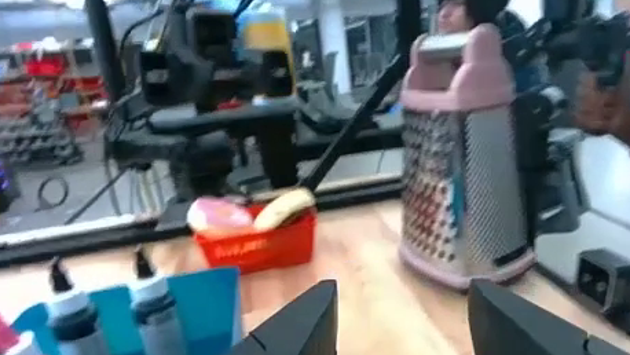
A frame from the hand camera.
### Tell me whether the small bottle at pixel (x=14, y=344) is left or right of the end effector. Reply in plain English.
Aligning the TCP with the small bottle at pixel (x=14, y=344) requires a shift to the left.

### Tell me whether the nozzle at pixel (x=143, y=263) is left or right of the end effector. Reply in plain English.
Aligning the TCP with the nozzle at pixel (x=143, y=263) requires a shift to the left.

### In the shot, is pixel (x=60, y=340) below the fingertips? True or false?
True.

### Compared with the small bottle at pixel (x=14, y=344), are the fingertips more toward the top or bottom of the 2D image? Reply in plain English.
The fingertips are nearer the top of the 2D image than the small bottle at pixel (x=14, y=344).

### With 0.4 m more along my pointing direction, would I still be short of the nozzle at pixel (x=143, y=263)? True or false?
False

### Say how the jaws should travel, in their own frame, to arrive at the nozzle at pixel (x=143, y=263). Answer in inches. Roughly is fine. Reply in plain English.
Measured from the fingertips in the gripper frame, the nozzle at pixel (x=143, y=263) lies 7 in left, 4 in down and 9 in forward.

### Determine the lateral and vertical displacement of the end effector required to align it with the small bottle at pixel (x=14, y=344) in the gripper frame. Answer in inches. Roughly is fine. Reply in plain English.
The sideways and vertical offset from the gripper's axis to the small bottle at pixel (x=14, y=344) is 9 in left and 4 in down.

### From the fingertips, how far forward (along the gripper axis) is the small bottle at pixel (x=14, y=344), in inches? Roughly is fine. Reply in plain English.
The small bottle at pixel (x=14, y=344) lies ahead of the gripper tips, along the gripper axis, by 5 in.

